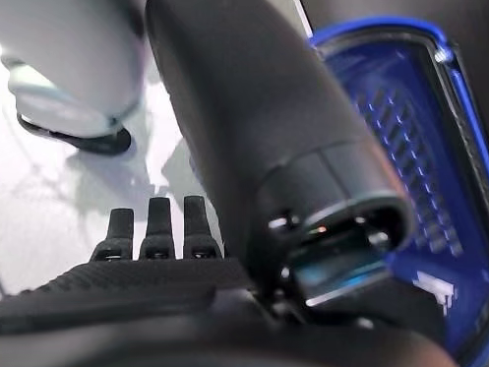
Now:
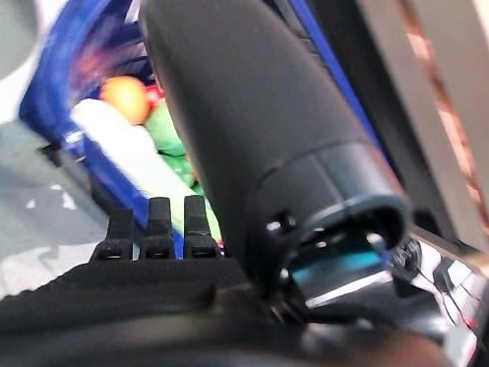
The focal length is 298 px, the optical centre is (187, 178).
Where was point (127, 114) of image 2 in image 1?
hidden
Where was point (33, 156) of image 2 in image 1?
[159, 171]
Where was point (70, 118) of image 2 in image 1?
hidden
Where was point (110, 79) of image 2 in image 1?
hidden
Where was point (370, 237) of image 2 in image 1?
on the gripper
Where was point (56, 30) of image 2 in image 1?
hidden
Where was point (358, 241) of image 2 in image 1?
on the gripper
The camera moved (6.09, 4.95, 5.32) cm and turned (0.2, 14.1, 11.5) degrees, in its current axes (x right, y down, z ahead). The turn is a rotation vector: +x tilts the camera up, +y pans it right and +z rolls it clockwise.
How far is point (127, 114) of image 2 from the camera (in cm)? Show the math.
In image 1: hidden, so can't triangulate
Estimated depth ≈ 46.5 cm
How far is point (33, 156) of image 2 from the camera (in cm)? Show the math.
In image 1: (159, 171)
Lens distortion: small
With the camera's turn undone = (159, 171) rotated by (-0.2, -14.1, -11.5) degrees = (81, 185)
Shift in x = 81 − 33 = 48 px
Pixels from centre = 81 − 187 = -106 px
Depth = (focal length × move right − pixels from centre × move ahead) ÷ shift = (298 × 6.09 − (-106) × 5.32) ÷ 48 = (1814.82 − (-563.92)) ÷ 48 = 2378.74 ÷ 48 = 49.6 cm
